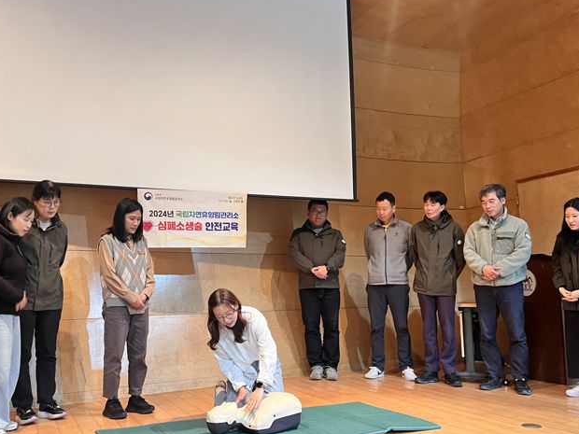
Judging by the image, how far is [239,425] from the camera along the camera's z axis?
9.18 feet

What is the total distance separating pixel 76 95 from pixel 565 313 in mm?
3615

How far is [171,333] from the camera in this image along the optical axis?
423 cm

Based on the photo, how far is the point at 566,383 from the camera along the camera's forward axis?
4.07m

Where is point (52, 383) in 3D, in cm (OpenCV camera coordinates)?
(-143, 100, 326)

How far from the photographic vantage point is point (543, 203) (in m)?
5.05

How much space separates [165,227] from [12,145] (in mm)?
1132

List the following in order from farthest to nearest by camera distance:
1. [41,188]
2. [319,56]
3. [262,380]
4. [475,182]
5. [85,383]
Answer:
[475,182] → [319,56] → [85,383] → [41,188] → [262,380]

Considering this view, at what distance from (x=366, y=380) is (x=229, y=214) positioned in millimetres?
1702

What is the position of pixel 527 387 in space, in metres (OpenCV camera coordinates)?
(1.58, 1.14, 3.78)

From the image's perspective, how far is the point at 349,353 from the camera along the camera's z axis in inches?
195

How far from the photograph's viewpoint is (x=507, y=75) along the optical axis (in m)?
5.48

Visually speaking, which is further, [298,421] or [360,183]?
[360,183]

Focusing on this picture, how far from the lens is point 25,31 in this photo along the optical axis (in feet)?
11.8

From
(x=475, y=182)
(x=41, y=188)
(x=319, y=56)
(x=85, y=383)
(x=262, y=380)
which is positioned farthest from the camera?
(x=475, y=182)

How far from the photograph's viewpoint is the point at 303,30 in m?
4.62

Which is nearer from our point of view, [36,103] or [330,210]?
[36,103]

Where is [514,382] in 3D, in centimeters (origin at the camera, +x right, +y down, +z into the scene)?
(162, 120, 410)

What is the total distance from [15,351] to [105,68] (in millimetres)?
1957

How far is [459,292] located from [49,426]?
407 centimetres

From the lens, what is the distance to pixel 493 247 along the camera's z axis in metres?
4.02

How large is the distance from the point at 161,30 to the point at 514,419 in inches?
134

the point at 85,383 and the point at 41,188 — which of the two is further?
the point at 85,383
